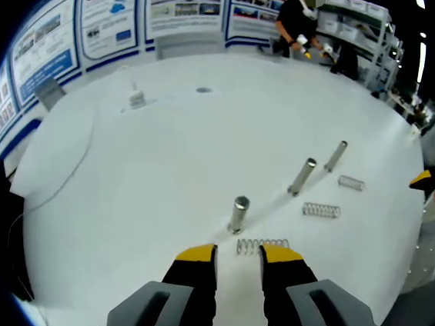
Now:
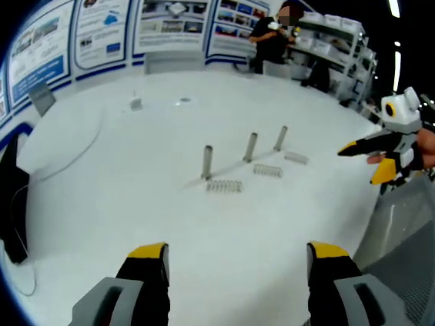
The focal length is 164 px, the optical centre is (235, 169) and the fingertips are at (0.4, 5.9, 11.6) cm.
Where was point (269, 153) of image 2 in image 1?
[319, 176]
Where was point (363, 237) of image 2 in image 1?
[402, 285]
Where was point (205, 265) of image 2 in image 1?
out of view
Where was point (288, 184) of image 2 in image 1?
[345, 231]
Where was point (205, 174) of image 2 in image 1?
[235, 226]
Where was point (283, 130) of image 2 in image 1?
[341, 147]
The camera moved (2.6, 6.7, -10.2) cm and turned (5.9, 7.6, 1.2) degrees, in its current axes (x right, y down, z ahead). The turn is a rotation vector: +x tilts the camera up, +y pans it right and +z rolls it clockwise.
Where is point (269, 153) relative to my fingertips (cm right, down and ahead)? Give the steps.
In image 1: (319, 176)
Lens distortion: small
Without the rotation = (319, 176) rotated by (-5.9, -7.6, -1.2) degrees = (294, 191)
Disparity in y = 191 - 153 = 38 px
Pixels from centre = 191 - 169 = 22 px
Depth = (focal length · move down - pixels from centre · move ahead) / disparity = (164 · 6.7 - 22 · (-10.2)) / 38 = (1098.8 - (-224.4)) / 38 = 1323.2 / 38 = 34.8 cm
Right of the camera = (x - centre x) · depth / focal length = (269 - 235) · 34.8 / 164 = 7.2 cm
Down from the camera = (y - centre y) · depth / focal length = (153 - 169) · 34.8 / 164 = -3.4 cm
From the fingertips = (right, down, depth) - fingertips = (7.2, -3.4, 34.8) - (0.4, 5.9, 11.6) = (6.8, -9.3, 23.2) cm
Between the fingers? no
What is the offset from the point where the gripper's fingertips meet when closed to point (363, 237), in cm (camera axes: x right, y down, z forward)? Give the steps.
In image 1: (402, 285)
Lens distortion: too large to triangulate
Estimated depth ≈ 21.1 cm
Right of the camera ≈ 23.3 cm
Down from the camera ≈ 12.4 cm
From the fingertips = (right, down, depth) - fingertips = (23.3, 12.4, 21.1) - (0.4, 5.9, 11.6) = (22.9, 6.5, 9.5) cm
Between the fingers? no
